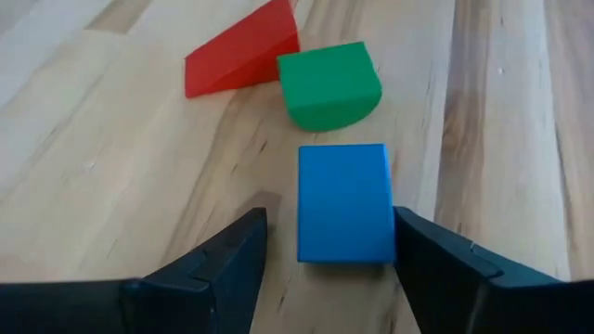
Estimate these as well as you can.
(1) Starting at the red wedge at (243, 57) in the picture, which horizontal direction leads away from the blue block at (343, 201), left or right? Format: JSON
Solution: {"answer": "left"}
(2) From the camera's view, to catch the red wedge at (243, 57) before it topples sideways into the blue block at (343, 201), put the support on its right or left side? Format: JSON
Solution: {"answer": "right"}
